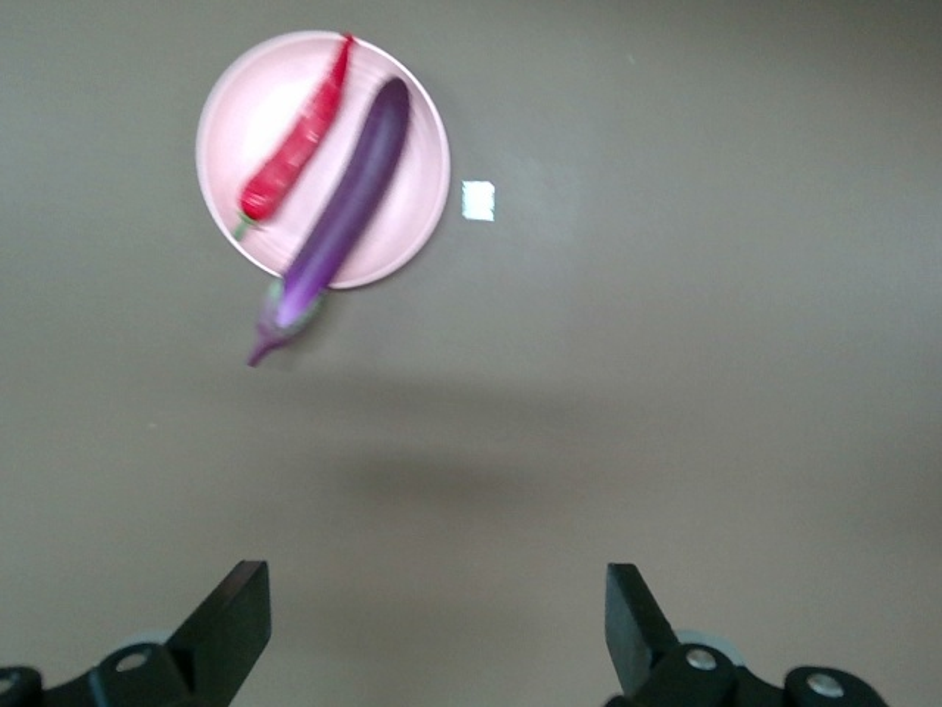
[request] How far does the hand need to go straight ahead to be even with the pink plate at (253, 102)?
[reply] approx. 31.8 cm
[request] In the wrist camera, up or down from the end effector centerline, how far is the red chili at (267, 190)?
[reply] up 17.2 cm
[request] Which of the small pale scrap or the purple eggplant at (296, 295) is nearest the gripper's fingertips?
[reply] the purple eggplant
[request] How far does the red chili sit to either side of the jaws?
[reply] left 15.8 cm
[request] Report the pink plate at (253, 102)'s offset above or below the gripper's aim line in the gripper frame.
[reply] up 24.4 cm
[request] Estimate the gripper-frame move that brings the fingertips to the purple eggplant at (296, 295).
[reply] left 12.8 cm, up 8.8 cm, forward 28.2 cm
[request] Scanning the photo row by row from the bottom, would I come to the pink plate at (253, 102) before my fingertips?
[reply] no
